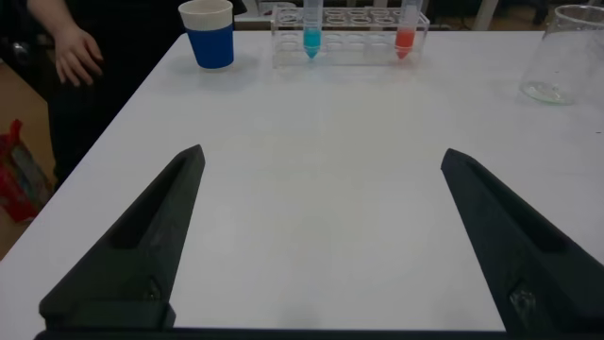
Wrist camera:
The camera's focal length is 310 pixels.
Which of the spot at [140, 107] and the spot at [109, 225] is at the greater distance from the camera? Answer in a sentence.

Of the pair the spot at [140, 107] and the spot at [109, 225], the one farther out is the spot at [140, 107].

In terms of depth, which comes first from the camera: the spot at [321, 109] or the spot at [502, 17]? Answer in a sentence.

Weighing the spot at [321, 109] against the spot at [502, 17] for camera distance, the nearer is the spot at [321, 109].

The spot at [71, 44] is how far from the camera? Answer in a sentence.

The spot at [71, 44] has a depth from the camera of 74.4cm.

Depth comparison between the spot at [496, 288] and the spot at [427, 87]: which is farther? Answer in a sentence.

Of the pair the spot at [496, 288] and the spot at [427, 87], the one farther out is the spot at [427, 87].

